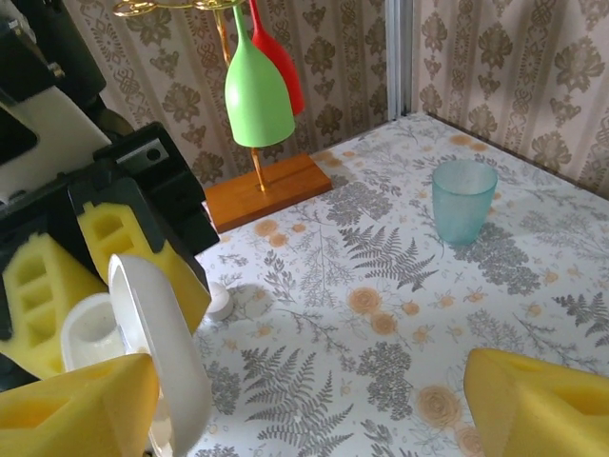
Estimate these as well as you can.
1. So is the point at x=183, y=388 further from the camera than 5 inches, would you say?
nope
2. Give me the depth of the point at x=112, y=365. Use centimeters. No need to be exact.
8 centimeters
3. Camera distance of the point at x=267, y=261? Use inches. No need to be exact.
22 inches
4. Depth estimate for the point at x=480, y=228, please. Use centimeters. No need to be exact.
49 centimeters
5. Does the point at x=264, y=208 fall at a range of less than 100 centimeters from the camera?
yep
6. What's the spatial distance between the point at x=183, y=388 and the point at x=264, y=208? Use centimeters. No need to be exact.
54 centimeters
